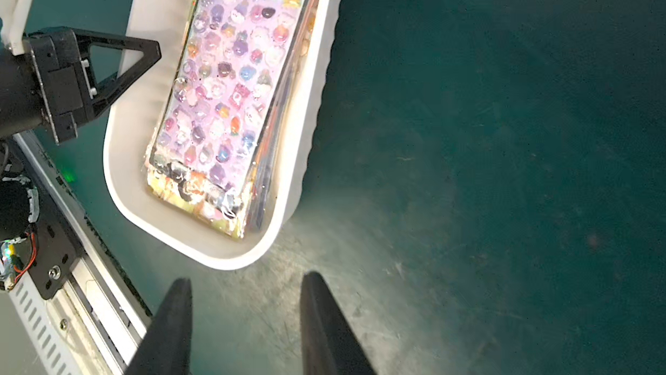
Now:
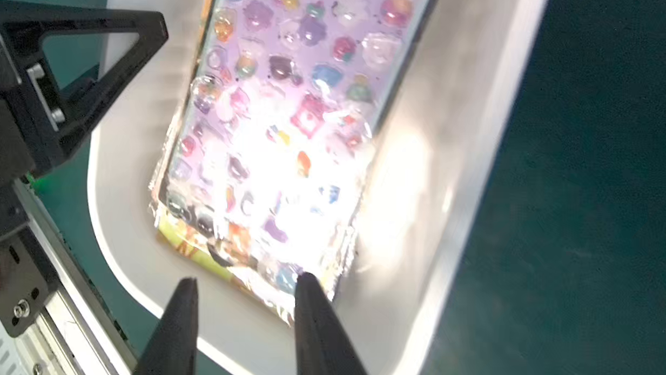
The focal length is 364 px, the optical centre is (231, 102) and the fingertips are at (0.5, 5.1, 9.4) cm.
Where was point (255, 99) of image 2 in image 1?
[210, 89]
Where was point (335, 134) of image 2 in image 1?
[252, 105]
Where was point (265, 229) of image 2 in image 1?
[212, 171]
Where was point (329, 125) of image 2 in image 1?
[248, 100]
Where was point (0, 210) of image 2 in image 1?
[64, 124]
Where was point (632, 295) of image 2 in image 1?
[433, 179]
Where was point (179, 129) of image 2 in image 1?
[166, 109]
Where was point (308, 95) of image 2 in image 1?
[238, 84]
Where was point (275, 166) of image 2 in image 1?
[219, 129]
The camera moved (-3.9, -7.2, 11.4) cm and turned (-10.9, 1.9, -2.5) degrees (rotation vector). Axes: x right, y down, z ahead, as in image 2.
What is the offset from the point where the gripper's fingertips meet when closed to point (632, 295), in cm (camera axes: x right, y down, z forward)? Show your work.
Same point in image 1: (433, 179)
Lens distortion: small
Corrected for the turn = (433, 179) rotated by (10.9, -1.9, 2.5) degrees = (411, 116)
Parallax in x = 411 - 632 = -221 px
Pixels from centre = 411 - 231 = 180 px
Depth = (focal length * move right - pixels from centre * move ahead) / parallax = (364 * (-3.9) - 180 * 11.4) / (-221) = (-1419.6 - 2052) / (-221) = -3471.6 / (-221) = 15.7 cm
Right of the camera: about 17.4 cm
Down from the camera: about 7.9 cm
From the fingertips = (right, down, depth) - fingertips = (17.4, 7.9, 15.7) - (0.5, 5.1, 9.4) = (16.9, 2.8, 6.3) cm
If I closed now, would that point be between the fingertips? no
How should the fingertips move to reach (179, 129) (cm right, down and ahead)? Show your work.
Same point in image 1: (166, 109)
Lens distortion: small
Corrected for the turn = (166, 109) rotated by (10.9, -1.9, 2.5) degrees = (154, 36)
Parallax in y = 36 - 129 = -93 px
Pixels from centre = 36 - 102 = -66 px
Depth = (focal length * move down - pixels from centre * move ahead) / parallax = (364 * (-7.2) - (-66) * 11.4) / (-93) = (-2620.8 - (-752.4)) / (-93) = -1868.4 / (-93) = 20.1 cm
Right of the camera = (x - centre x) * depth / focal length = (179 - 231) * 20.1 / 364 = -2.9 cm
Down from the camera = (y - centre y) * depth / focal length = (129 - 102) * 20.1 / 364 = 1.5 cm
From the fingertips = (right, down, depth) - fingertips = (-2.9, 1.5, 20.1) - (0.5, 5.1, 9.4) = (-3.4, -3.6, 10.7) cm
If I closed now, would that point be between the fingertips? no
